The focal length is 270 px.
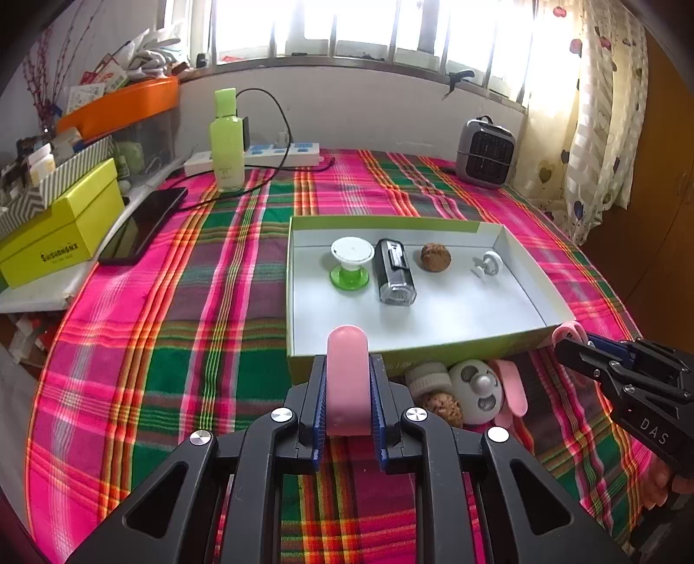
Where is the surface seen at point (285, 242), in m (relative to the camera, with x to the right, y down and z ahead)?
(-0.062, -0.054, 0.263)

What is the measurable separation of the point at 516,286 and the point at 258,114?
62.3cm

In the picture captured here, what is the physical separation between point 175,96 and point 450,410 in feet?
2.29

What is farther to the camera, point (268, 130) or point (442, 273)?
point (268, 130)

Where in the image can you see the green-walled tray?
[299,339]

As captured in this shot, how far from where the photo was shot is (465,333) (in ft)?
0.66

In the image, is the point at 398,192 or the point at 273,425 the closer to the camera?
the point at 273,425

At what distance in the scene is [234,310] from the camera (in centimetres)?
20.0

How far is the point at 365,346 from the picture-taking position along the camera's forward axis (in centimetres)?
11.4

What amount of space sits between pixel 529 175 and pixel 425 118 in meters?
0.36

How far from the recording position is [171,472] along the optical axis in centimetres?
4.9

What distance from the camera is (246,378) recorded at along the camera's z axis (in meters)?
0.16

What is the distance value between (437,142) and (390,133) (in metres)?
0.13

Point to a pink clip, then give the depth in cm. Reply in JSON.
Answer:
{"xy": [347, 378], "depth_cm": 10.5}

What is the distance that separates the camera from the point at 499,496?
0.142 feet

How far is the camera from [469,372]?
0.16 metres

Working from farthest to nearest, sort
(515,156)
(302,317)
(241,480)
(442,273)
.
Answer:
(515,156) > (442,273) > (302,317) > (241,480)

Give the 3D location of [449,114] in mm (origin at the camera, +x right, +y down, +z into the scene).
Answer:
(268, -471, 545)

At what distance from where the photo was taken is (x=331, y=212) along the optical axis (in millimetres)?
313
